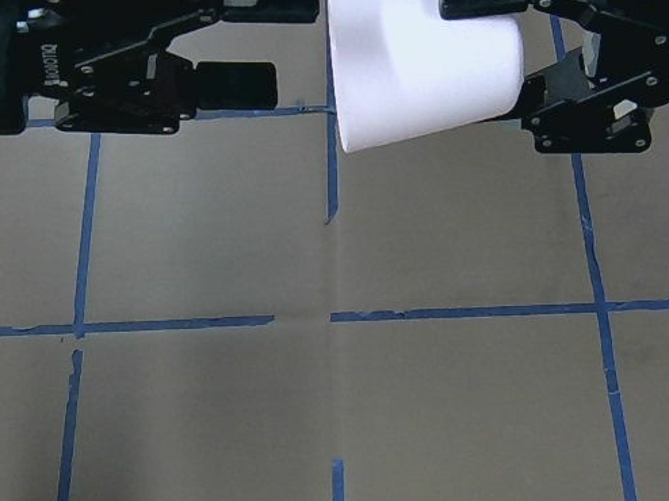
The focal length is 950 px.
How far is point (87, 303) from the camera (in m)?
0.91
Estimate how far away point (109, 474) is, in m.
0.83
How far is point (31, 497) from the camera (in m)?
0.83
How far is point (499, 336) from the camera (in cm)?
86.6
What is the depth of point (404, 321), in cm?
87.5
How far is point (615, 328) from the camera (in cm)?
86.4
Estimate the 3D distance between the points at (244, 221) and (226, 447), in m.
0.23
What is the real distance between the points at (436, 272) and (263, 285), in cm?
16.5
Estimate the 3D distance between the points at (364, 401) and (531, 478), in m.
0.16
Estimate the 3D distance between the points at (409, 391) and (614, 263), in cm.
23.6
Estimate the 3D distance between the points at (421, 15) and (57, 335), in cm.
57.4
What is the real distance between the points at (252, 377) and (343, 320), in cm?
10.0
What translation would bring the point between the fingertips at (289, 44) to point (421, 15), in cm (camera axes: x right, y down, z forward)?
5.9, -1.5, 0.9
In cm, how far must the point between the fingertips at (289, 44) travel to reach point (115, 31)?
8.0
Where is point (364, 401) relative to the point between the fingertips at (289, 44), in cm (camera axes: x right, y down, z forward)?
5.6, 18.7, 43.6
